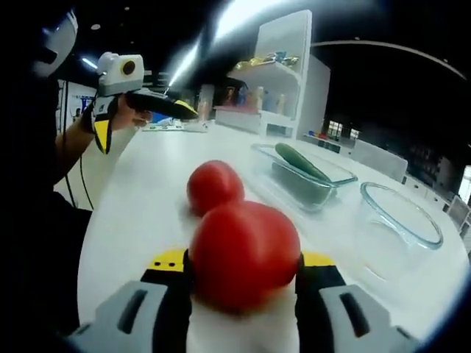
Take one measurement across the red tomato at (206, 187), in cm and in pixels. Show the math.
Actual size ≈ 5.8 cm
Opposite edges: (187, 195), (237, 175)
Size in the image = √((237 - 187)² + (195 - 175)²) = 54 px
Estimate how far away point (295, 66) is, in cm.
97.7
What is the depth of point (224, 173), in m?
0.160
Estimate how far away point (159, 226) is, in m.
0.142
